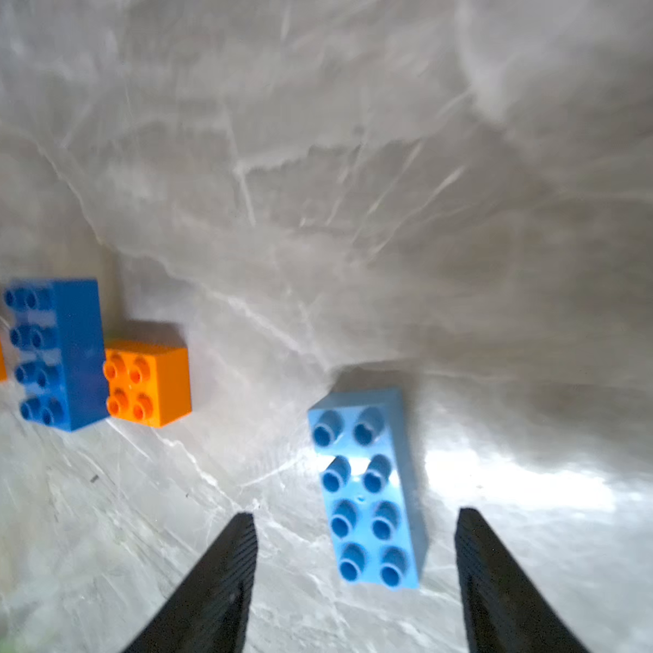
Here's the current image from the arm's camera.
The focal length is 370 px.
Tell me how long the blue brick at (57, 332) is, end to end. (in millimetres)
63
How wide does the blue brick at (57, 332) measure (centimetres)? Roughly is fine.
4
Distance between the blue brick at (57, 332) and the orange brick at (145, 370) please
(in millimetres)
38
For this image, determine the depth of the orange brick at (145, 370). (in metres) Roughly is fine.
0.16
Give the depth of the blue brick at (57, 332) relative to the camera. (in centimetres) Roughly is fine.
16
